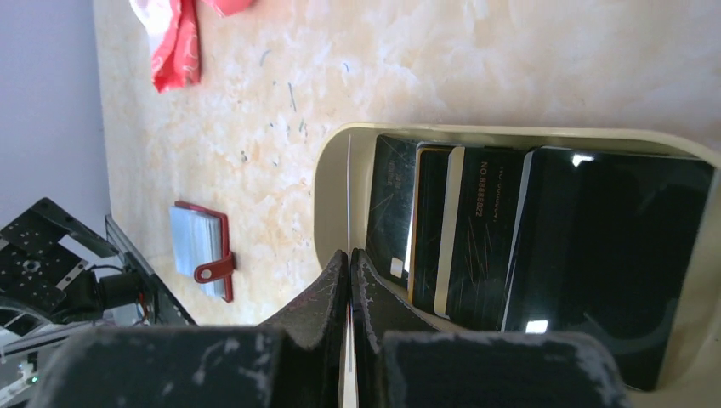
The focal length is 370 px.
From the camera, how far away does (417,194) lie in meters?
0.193

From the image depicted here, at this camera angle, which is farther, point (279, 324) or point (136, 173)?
point (136, 173)

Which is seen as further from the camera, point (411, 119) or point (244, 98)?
point (244, 98)

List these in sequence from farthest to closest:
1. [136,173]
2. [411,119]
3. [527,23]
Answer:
[136,173] > [411,119] > [527,23]

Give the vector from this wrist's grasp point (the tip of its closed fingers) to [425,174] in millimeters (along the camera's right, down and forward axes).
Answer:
(37, -37, 38)

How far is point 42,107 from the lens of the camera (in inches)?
30.42

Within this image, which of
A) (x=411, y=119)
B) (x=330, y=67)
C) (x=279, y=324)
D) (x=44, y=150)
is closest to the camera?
(x=279, y=324)

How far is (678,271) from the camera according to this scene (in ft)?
0.403

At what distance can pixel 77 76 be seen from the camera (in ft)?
2.611

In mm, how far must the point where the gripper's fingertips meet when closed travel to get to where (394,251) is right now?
68

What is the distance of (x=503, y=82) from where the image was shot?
17.5cm

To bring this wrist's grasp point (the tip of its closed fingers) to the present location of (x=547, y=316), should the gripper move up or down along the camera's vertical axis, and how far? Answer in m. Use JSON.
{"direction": "down", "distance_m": 0.025}

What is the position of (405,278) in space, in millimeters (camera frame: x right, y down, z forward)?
(26, 41, 208)

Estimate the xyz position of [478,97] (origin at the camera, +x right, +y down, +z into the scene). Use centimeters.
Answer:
(5.9, -5.5, 18.5)

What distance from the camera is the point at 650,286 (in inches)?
5.03

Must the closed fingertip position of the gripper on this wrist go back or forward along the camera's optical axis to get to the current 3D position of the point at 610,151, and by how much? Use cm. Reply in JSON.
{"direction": "back", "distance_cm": 1.8}

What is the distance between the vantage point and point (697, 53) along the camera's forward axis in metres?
0.127

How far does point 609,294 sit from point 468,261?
58 millimetres

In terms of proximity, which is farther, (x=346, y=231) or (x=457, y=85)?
(x=346, y=231)

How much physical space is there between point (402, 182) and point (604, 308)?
0.107 metres

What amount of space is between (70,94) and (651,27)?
3.323 ft

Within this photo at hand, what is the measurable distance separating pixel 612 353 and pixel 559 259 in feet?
0.127

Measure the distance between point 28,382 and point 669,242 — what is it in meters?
1.779

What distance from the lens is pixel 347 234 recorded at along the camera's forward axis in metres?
0.231

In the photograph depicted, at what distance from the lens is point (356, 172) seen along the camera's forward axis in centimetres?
22.3

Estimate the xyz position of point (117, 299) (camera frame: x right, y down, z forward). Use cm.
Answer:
(-44.7, 17.1, 66.9)

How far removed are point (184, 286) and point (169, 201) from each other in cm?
13.0
